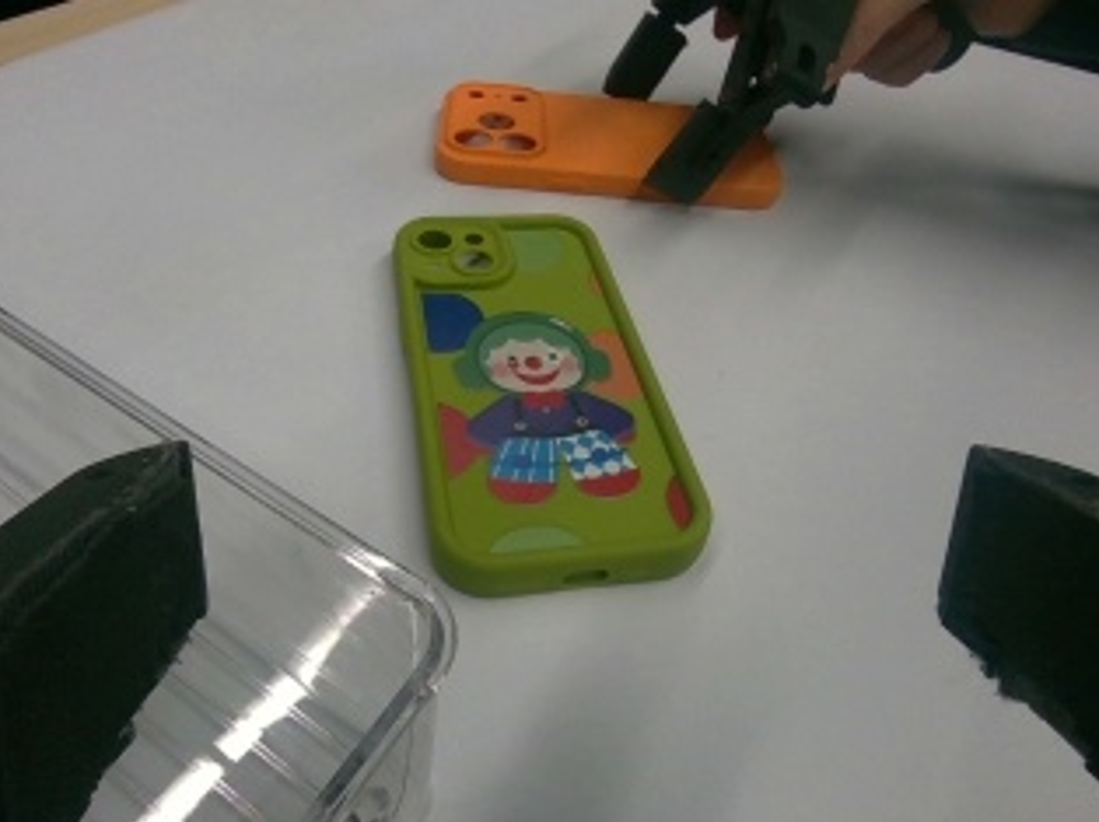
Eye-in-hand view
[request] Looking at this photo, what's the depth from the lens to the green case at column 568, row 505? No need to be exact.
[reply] 20cm.
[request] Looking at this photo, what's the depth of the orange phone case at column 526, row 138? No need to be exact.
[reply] 33cm.
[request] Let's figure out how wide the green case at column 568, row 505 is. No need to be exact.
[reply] 8cm.
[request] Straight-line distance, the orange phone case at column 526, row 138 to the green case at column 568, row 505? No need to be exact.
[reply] 20cm.
